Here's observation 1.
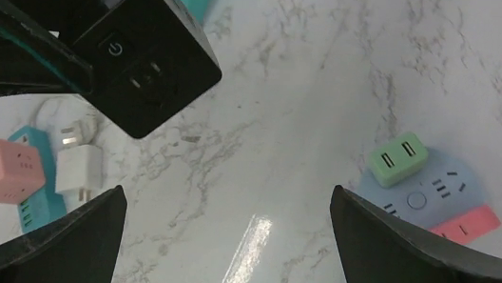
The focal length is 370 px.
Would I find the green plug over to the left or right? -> right
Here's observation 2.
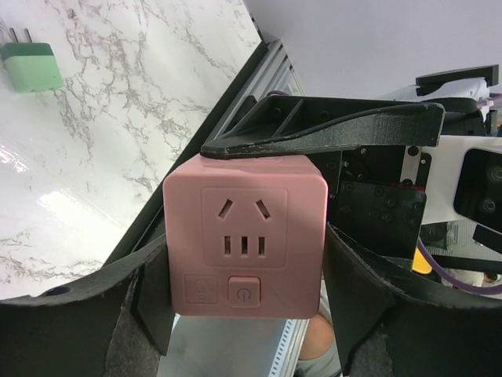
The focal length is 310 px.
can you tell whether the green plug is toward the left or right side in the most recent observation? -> left
